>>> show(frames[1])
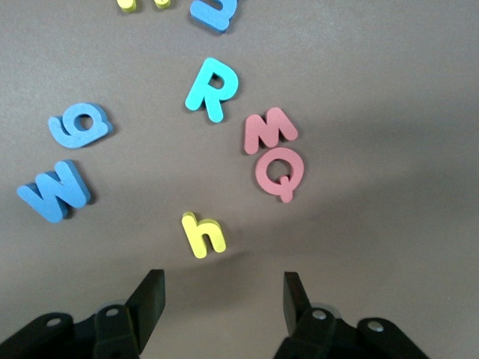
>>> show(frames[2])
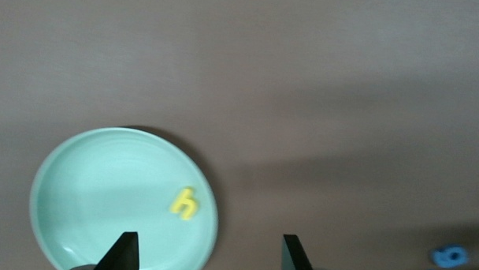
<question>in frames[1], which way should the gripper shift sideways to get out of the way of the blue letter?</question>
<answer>Right.</answer>
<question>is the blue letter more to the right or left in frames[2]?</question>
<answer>Right.</answer>
